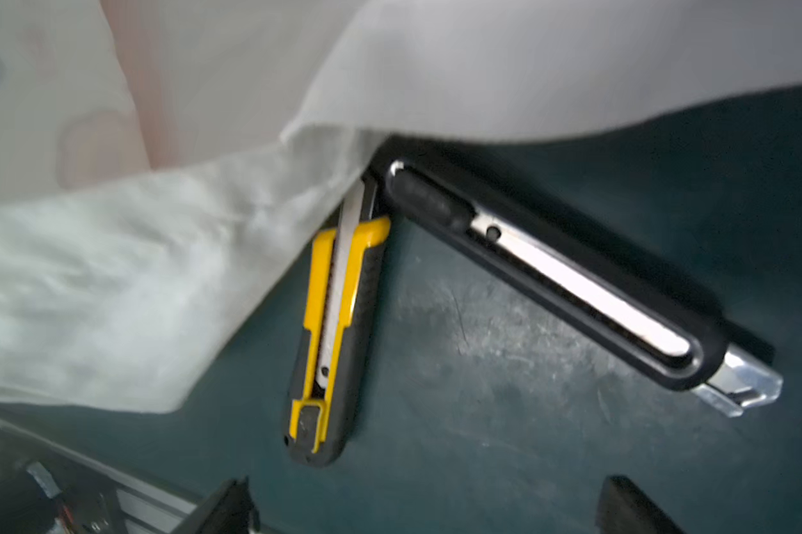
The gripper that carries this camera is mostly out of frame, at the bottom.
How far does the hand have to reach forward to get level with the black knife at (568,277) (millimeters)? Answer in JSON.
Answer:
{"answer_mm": 71}
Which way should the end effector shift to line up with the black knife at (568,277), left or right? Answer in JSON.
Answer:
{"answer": "right"}
